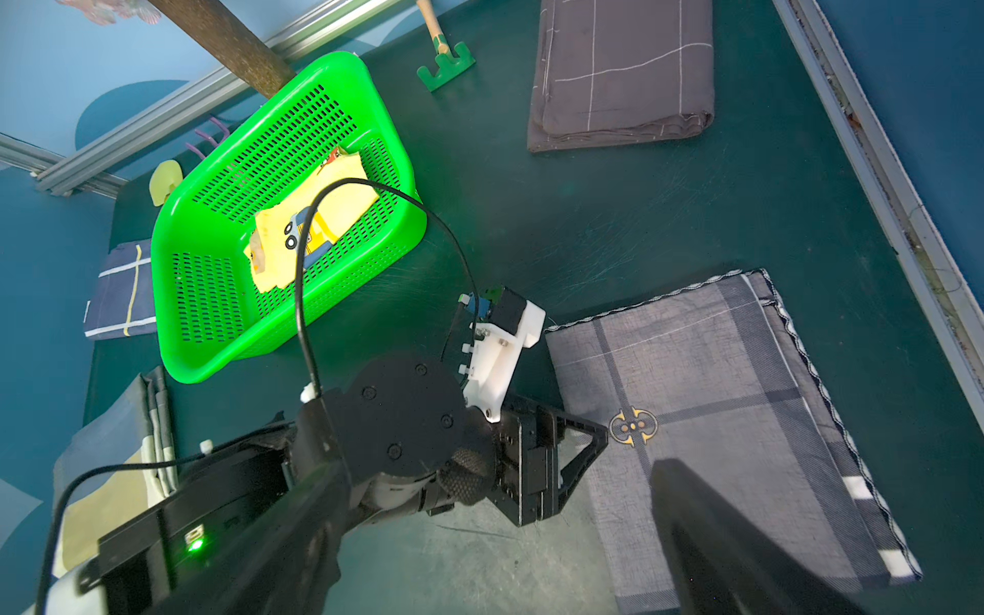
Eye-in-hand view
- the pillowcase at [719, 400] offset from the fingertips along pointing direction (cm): 17
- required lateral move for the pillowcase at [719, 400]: right
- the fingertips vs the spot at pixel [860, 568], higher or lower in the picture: higher
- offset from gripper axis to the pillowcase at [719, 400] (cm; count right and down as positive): 20, 12
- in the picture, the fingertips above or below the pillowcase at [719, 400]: below
